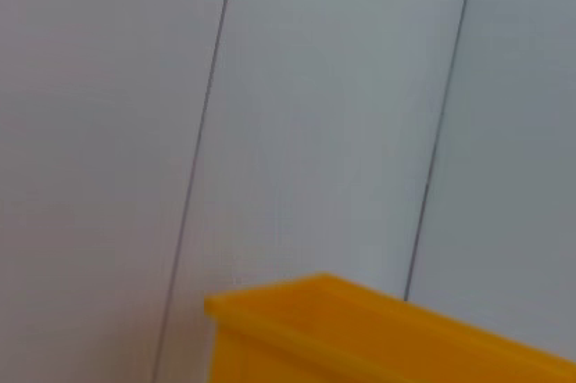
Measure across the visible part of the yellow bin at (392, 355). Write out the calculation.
Actual span ≈ 19.9 cm
Edges: (213, 349), (536, 349)
Span in pixels = 536 - 213 = 323 px
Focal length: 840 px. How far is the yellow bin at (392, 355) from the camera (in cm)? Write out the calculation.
Depth = focal length * actual span / span in pixels = 840 * 19.9 / 323 = 51.8 cm
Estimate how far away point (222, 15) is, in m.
0.554
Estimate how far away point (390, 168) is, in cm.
81.9
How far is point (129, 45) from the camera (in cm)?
48.6
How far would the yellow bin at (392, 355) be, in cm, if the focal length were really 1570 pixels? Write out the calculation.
Depth = focal length * actual span / span in pixels = 1570 * 19.9 / 323 = 96.7 cm
